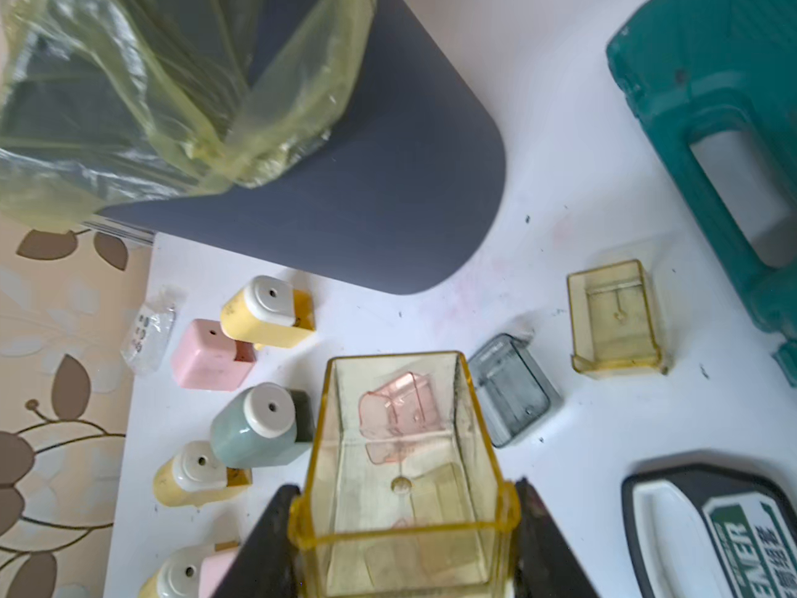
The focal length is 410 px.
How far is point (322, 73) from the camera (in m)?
0.183
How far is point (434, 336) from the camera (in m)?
0.359
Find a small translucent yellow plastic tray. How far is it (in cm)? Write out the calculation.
Position in the image: (418, 558)
Opposite edges: (293, 503), (507, 481)
Size in pixels = √((507 - 293)² + (503 - 481)²) = 215 px
Physical size ≈ 4.8 cm
Distance from the camera = focal length × physical size / size in pixels = 410 × 4.8 / 215 = 9.2 cm
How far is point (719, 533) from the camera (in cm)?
20.4
